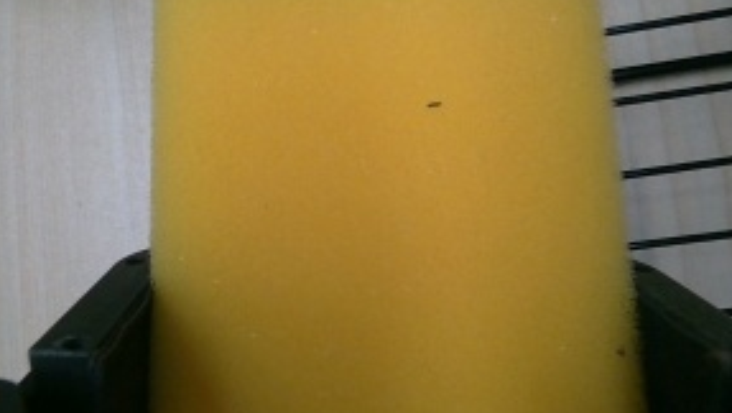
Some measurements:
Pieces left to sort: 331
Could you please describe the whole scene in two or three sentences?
A large yellow, foam-like block fills the middle of the view, with a small dark speck on its face. Black gripper parts show at the lower left and lower right, and thin black bars or lines run across the right side. Behind everything is a pale surface with a faint wood-like grain.

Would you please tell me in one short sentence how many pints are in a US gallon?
There are 8 US pints in a US gallon.

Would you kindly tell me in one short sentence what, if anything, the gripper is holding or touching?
A yellow, sponge-like block sits between the black gripper's two sides, and it appears to be held there.

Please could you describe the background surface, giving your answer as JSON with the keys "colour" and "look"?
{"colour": "pale beige-grey", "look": "faint wood-like grain"}

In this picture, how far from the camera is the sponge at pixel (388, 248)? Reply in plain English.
The distance between the lens and the sponge at pixel (388, 248) is 77 mm.

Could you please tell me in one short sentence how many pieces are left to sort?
There are 331 pieces left to sort.

